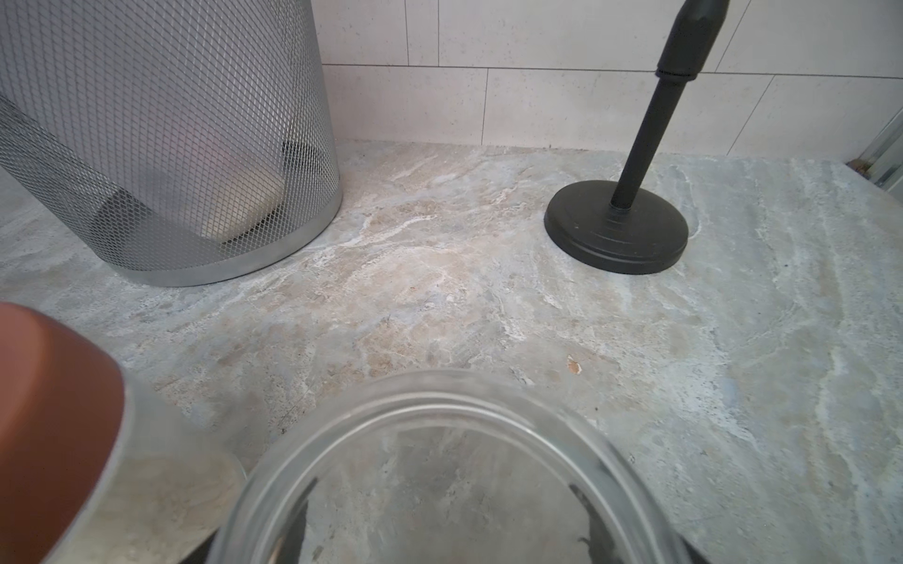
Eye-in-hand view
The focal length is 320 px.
What's the distance to the jar @ <437, 466> from the camera position? Round it.

6 inches

